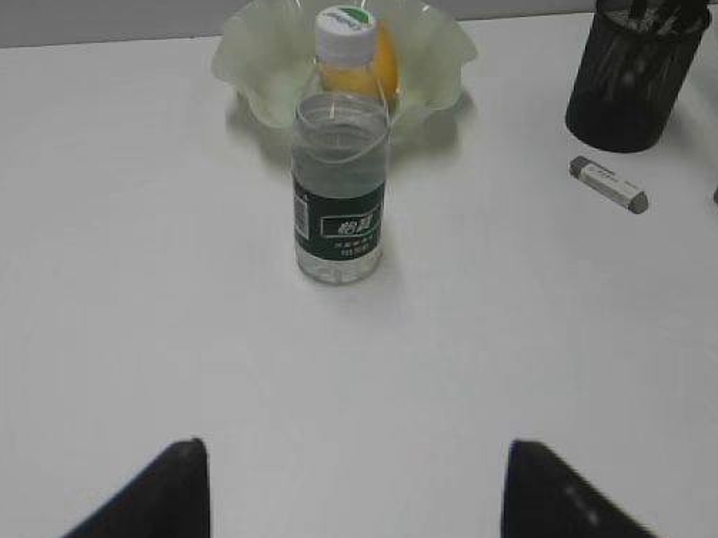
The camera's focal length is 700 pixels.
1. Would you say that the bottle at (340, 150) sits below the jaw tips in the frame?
no
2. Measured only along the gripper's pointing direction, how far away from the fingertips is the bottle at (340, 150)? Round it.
12 inches
